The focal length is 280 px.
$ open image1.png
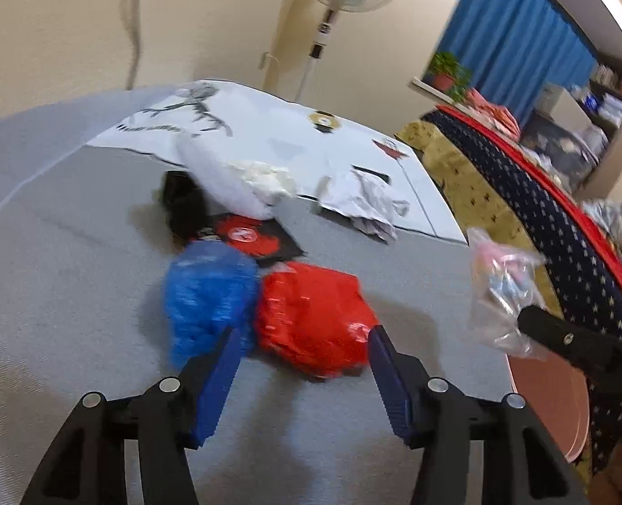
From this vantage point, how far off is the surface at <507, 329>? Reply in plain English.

The range from the camera to the surface at <507, 329> is 13.5 cm.

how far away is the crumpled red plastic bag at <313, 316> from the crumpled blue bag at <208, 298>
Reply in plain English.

The actual distance between the crumpled blue bag at <208, 298> and the crumpled red plastic bag at <313, 316> is close to 5.1 cm.

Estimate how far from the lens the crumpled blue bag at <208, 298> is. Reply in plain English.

In camera coordinates, the crumpled blue bag at <208, 298> has a depth of 11.9 cm.

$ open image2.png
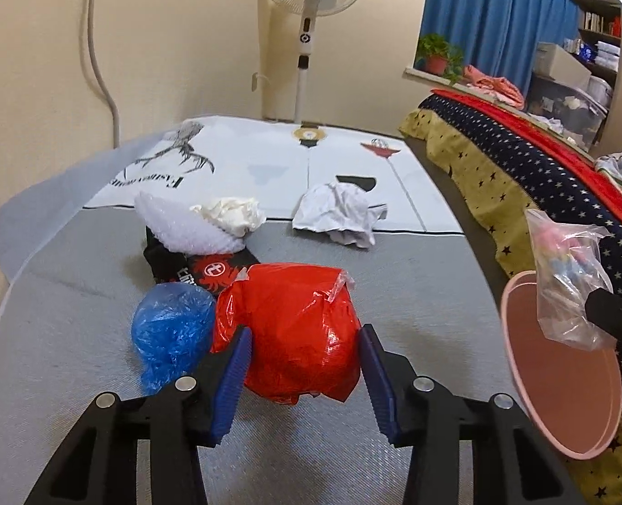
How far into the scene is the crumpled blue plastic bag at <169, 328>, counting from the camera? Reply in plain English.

From where the picture was taken, the crumpled blue plastic bag at <169, 328> is about 13.8 cm away.

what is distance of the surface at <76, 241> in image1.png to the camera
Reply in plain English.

The z-distance from the camera to the surface at <76, 241> in image1.png is 14.4 cm.

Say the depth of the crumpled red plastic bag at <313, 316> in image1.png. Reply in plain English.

The distance between the camera and the crumpled red plastic bag at <313, 316> in image1.png comes out to 13.6 cm.

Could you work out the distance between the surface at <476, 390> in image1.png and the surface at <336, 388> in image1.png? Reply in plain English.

The direct distance between the surface at <476, 390> in image1.png and the surface at <336, 388> in image1.png works out to 11.7 cm.

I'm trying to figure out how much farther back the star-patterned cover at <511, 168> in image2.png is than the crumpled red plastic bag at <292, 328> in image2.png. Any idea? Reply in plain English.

Compared with the crumpled red plastic bag at <292, 328> in image2.png, the star-patterned cover at <511, 168> in image2.png is farther from the lens by 34.2 cm.

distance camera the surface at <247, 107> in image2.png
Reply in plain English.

The estimated depth of the surface at <247, 107> in image2.png from the camera is 107.5 cm.

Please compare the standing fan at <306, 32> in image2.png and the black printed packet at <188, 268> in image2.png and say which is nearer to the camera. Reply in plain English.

Out of the standing fan at <306, 32> in image2.png and the black printed packet at <188, 268> in image2.png, closest to the camera is the black printed packet.

